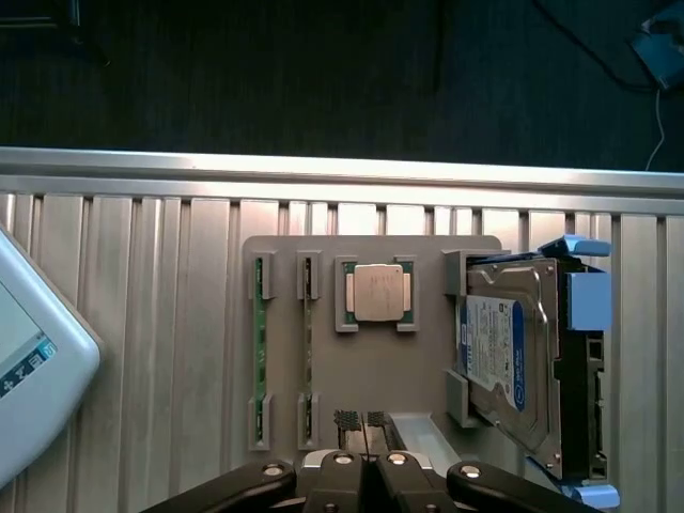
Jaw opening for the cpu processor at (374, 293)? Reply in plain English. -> Width-wise, the cpu processor at (374, 293) comes in at 5.2 centimeters.
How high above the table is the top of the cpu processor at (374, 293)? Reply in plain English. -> The top of the cpu processor at (374, 293) is 2.3 centimeters above the table.
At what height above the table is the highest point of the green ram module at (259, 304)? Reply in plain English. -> Measured up from the table, the highest point of the green ram module at (259, 304) is at 3.1 centimeters.
